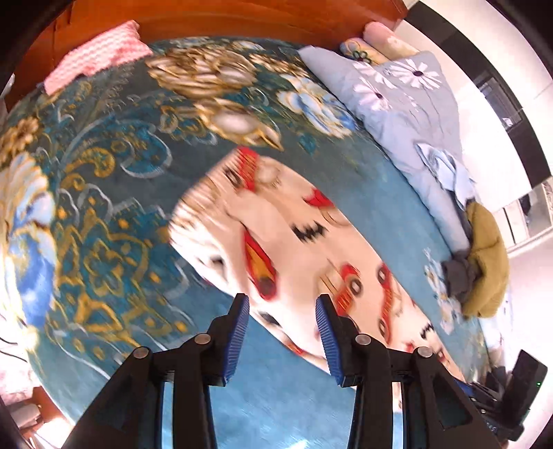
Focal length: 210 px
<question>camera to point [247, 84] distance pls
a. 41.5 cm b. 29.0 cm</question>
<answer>b</answer>
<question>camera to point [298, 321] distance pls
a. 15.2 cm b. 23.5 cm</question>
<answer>a</answer>
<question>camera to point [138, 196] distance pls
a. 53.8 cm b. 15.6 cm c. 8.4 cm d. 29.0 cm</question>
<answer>b</answer>
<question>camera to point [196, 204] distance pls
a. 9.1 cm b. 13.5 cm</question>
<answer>b</answer>
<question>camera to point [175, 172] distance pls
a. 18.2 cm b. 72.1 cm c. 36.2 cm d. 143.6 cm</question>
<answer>a</answer>
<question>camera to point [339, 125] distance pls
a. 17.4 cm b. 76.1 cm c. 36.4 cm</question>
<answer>c</answer>
